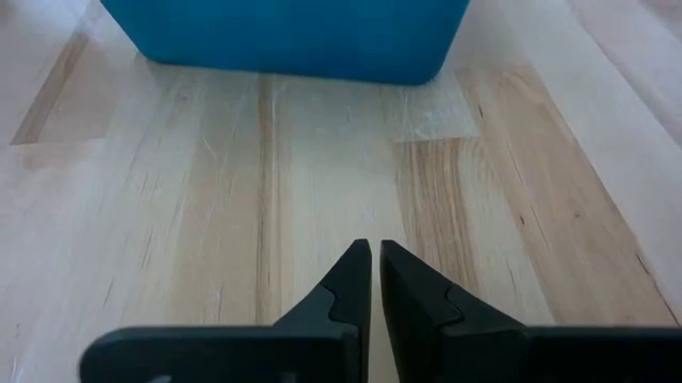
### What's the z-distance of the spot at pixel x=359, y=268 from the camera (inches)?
About 3.3 in from the camera.

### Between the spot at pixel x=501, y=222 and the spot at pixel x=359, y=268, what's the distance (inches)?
The distance is about 2.9 in.

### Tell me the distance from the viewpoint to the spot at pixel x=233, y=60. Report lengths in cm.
It's roughly 17.4 cm from the lens.

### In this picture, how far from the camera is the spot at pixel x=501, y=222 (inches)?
It's 5.2 in away.

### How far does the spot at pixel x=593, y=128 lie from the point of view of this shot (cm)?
That's 15.8 cm.

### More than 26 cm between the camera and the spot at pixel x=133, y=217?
Nope

